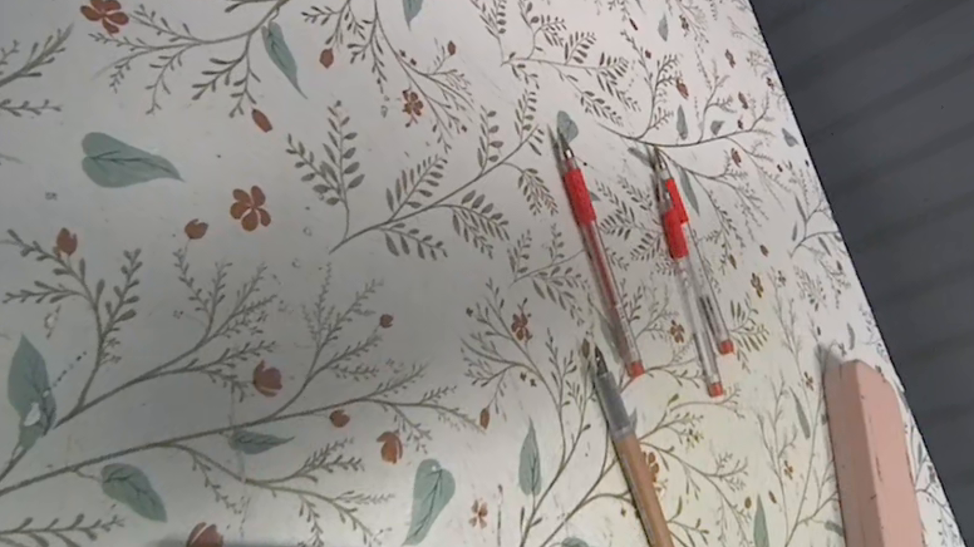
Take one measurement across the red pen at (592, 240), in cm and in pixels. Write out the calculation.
Actual size ≈ 13.5 cm
Endpoints: (558, 132), (635, 376)
Apparent size = √((635 − 558)² + (376 − 132)²) = 256 px
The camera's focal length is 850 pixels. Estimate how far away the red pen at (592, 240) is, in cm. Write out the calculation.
Depth = focal length × actual size ÷ apparent size = 850 × 13.5 ÷ 256 = 44.8 cm
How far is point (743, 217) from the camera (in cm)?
65.0
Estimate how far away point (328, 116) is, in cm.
36.2
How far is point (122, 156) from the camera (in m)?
0.28
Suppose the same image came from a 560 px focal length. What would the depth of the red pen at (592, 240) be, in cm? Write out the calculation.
Depth = focal length × actual size ÷ apparent size = 560 × 13.5 ÷ 256 = 29.5 cm
